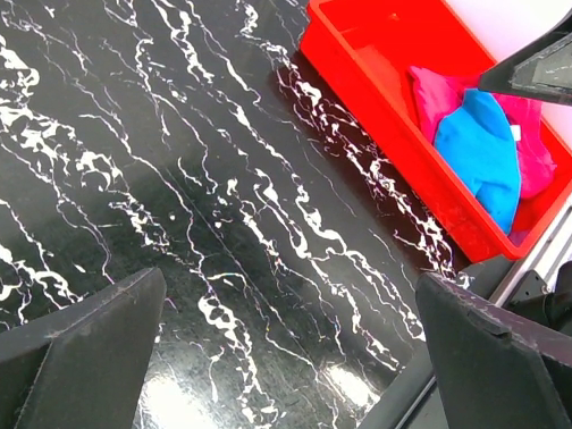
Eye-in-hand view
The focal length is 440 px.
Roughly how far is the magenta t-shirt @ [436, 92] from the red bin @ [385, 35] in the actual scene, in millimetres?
143 mm
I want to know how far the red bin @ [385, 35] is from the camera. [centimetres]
76.4 cm
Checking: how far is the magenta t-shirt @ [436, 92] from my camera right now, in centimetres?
70.9 cm
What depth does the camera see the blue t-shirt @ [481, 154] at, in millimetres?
620 mm
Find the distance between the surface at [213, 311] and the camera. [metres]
0.439 m
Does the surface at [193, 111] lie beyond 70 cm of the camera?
no
